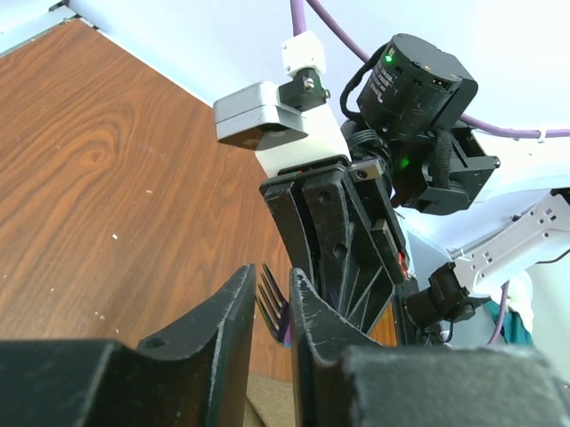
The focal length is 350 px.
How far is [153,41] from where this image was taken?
639 mm

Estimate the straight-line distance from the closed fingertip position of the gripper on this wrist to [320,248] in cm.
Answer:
7.0

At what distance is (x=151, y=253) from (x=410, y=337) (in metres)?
0.464

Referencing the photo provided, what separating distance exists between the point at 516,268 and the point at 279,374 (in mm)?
364

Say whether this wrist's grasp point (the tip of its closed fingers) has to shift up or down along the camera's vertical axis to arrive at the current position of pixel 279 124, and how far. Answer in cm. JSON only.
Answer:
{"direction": "up", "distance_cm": 7.3}

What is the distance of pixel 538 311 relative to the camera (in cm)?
98.7

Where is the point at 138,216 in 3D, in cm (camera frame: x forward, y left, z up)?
(42.8, 18.8, 0.0)

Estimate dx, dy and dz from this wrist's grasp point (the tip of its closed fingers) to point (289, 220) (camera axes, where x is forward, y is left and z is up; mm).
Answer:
(65, -8, 22)

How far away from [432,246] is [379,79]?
0.751 m

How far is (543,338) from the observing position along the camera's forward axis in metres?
0.943

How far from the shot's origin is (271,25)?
0.606 m

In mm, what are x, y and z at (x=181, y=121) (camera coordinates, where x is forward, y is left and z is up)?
(579, 183, 159)

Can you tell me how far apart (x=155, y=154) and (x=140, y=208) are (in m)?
0.104

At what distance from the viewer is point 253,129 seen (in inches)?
7.35

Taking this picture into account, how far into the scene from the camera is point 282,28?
1.994 ft

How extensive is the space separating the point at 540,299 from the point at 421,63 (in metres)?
1.070

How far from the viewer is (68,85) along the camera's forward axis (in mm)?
473

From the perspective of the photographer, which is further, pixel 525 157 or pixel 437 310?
pixel 437 310

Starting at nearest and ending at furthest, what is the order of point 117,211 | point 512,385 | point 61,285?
point 512,385, point 61,285, point 117,211

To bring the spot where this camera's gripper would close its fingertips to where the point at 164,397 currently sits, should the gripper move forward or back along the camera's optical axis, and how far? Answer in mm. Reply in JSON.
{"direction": "back", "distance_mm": 100}

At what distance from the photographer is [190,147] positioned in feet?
1.827

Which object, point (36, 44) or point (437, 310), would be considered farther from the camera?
point (437, 310)

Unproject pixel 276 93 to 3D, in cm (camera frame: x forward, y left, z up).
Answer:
(18.3, 0.8, 6.5)

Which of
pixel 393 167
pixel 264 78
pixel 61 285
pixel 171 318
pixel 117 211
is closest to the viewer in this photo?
pixel 393 167

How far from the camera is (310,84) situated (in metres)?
0.183

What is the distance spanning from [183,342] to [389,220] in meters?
0.178
